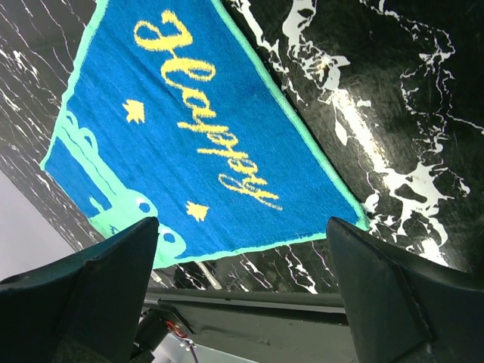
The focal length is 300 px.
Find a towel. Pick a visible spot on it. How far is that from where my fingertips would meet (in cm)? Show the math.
Where the fingertips would meet: at (241, 223), depth ≈ 14.9 cm
Towel: at (177, 130), depth ≈ 26.0 cm
Forward = object depth − fingertip depth = 26.0 − 14.9 = 11.1 cm
Right of the fingertips ≈ -5.8 cm
Down from the fingertips ≈ -6.7 cm
Distance = √(forward² + right² + down²) = √(11.1² + (-5.8)² + (-6.7)²) = 14.2 cm
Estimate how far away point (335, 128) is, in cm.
18.0
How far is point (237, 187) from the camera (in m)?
0.259
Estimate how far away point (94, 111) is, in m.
0.320
